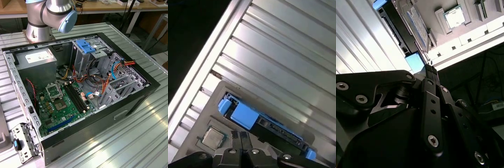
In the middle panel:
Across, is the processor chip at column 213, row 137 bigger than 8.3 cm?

No.

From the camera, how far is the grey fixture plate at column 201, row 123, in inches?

It's roughly 13.6 in from the lens.

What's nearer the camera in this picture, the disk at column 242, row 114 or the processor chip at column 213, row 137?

The disk sits closer.

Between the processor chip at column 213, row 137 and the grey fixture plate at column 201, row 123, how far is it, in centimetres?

That's roughly 3.4 cm.

